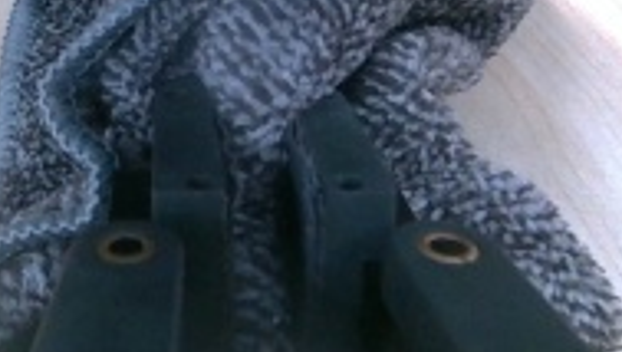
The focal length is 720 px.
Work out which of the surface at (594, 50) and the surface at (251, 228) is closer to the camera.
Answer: The surface at (251, 228)
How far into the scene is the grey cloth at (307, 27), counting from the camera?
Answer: 9.2 cm
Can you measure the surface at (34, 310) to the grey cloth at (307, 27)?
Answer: 4.8 cm
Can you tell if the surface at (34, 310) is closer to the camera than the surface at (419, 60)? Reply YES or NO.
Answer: YES
